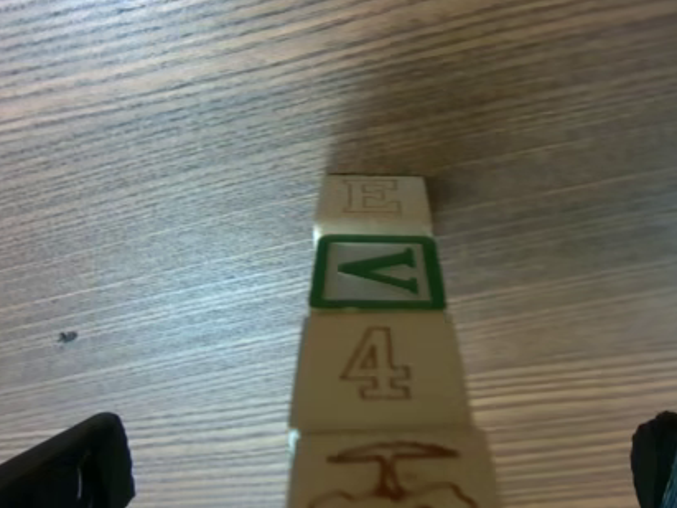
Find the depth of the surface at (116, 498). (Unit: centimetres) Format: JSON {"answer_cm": 9.6}
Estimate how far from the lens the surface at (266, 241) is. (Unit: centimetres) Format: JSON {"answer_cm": 17.6}
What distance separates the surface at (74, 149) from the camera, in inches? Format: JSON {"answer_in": 6.4}
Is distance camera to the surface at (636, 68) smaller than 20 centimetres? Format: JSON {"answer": true}
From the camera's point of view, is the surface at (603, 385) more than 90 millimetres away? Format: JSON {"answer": true}
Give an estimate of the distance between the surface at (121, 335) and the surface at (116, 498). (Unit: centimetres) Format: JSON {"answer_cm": 11.4}
